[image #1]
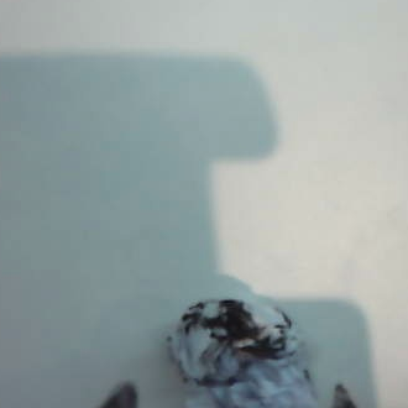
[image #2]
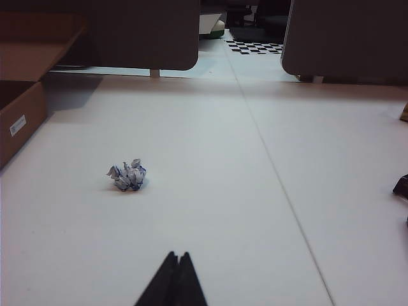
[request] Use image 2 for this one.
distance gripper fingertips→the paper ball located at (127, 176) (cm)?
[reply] 25.6 cm
